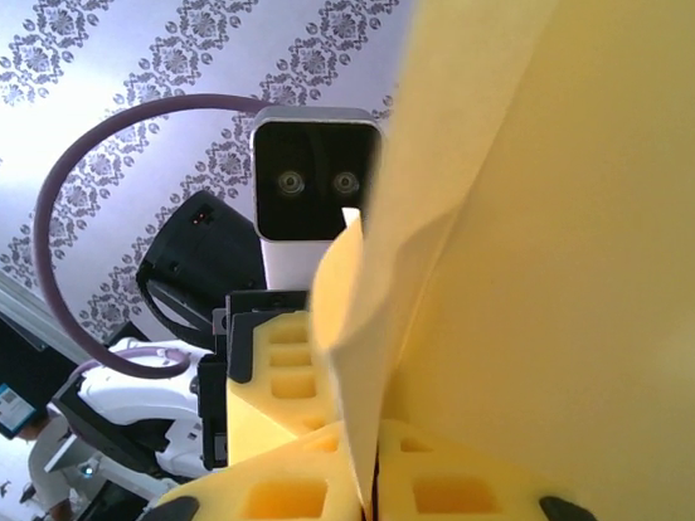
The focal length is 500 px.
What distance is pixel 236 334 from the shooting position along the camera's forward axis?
141 millimetres

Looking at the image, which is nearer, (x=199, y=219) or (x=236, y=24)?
(x=199, y=219)

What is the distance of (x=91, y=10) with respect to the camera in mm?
657

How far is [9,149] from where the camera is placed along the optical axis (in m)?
0.713

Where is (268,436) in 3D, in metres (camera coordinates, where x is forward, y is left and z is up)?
(0.112, 0.018, -0.039)

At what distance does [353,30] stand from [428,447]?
66.1 cm

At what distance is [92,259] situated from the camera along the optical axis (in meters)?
0.740

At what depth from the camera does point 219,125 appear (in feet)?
2.229

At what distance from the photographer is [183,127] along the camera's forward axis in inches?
26.90

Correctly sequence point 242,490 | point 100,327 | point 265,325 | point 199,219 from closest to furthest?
1. point 242,490
2. point 265,325
3. point 199,219
4. point 100,327

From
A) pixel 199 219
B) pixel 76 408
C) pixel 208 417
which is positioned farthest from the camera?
pixel 76 408

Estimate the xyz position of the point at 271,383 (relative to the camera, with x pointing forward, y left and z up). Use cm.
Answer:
(12.4, 1.9, -3.0)

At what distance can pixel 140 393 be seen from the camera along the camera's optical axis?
1.289 feet

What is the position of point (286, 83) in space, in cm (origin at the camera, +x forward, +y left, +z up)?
(67.1, 8.2, 23.9)

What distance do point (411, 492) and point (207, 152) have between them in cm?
68.0

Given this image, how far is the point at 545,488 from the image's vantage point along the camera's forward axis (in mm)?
65

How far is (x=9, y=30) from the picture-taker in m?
0.669

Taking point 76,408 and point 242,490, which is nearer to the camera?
point 242,490

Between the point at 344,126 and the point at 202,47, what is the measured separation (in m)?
0.586

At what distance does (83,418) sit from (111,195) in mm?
374

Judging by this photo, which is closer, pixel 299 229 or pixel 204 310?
pixel 299 229

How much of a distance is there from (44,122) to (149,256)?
594 millimetres

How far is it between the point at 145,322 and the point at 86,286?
0.101m
